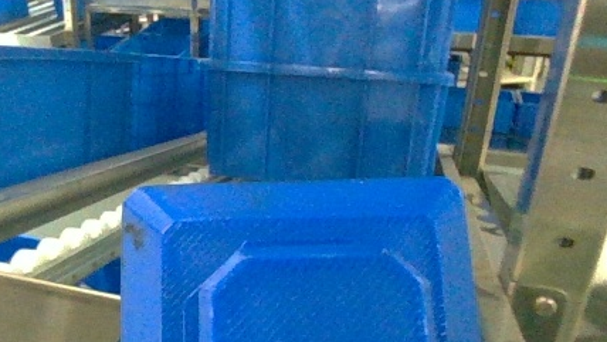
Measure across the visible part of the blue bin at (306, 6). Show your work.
Physical size ~ 33.2 cm
Endpoints: (212, 6), (454, 6)
Size in the image = 454 - 212 = 242 px
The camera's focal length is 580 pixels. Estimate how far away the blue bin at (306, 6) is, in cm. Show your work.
Depth = focal length * physical size / size in the image = 580 * 33.2 / 242 = 79.6 cm
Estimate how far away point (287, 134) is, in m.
0.846
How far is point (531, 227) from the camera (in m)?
0.403
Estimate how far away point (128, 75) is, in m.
0.896
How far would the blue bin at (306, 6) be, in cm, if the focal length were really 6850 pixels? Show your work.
Depth = focal length * physical size / size in the image = 6850 * 33.2 / 242 = 939.8 cm
